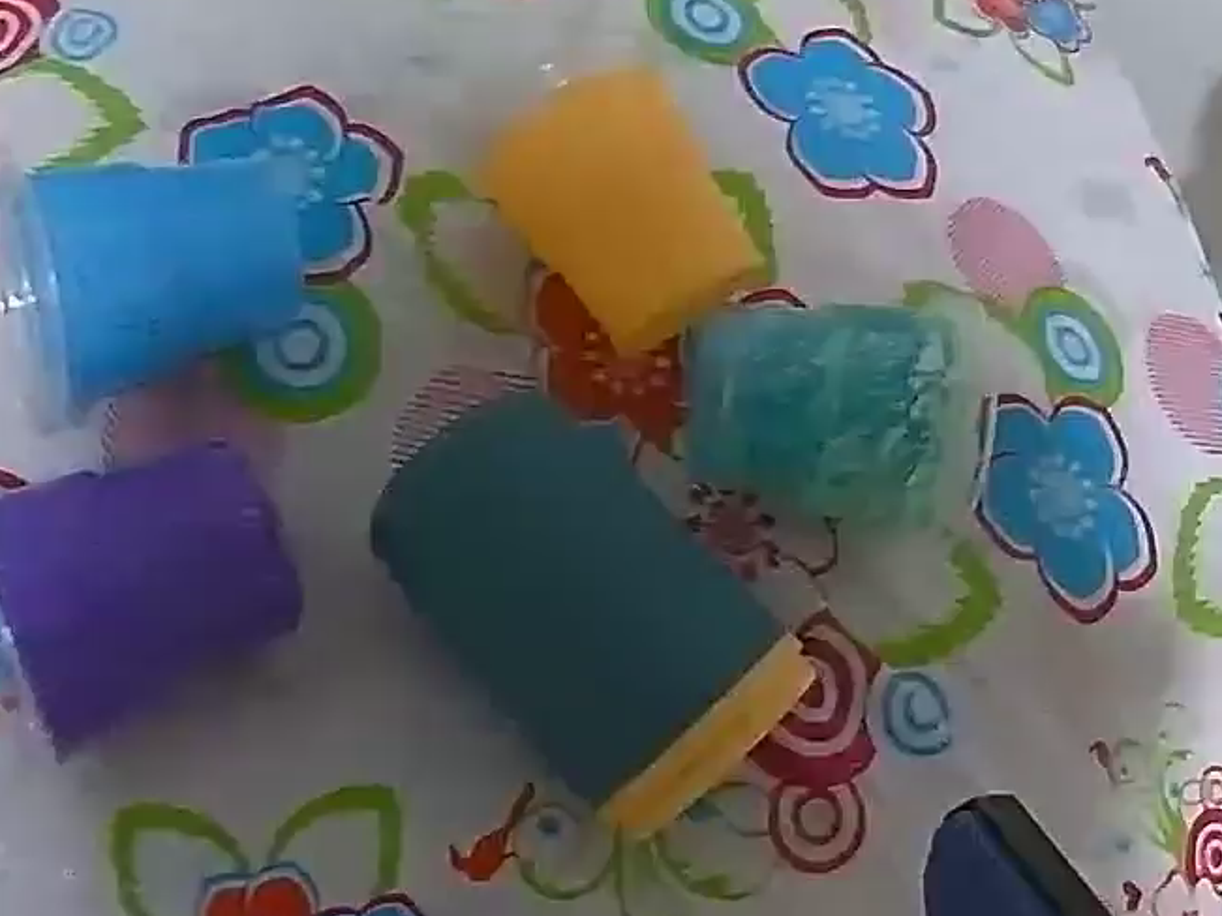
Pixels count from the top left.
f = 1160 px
- Splitting the picture with one vertical line so the orange cup at x=620, y=209 and the blue cup at x=160, y=284 land on different sides, which side gets the blue cup at x=160, y=284: right or left?
- Left
- Hauling the orange cup at x=620, y=209 over to the blue cup at x=160, y=284, which side of the orange cup at x=620, y=209 is the leading side, right or left?
- Left
- From the camera's view, can you rule out the purple cup at x=132, y=594 being to the left of the teal textured cup at x=826, y=415?
- No
- If this photo were rotated 90 degrees clockwise, would the purple cup at x=132, y=594 be above or below the teal textured cup at x=826, y=415?
- Above
- If paint floods the photo upward from the bottom, does the purple cup at x=132, y=594 stay clear of it longer than the orange cup at x=620, y=209?
- No
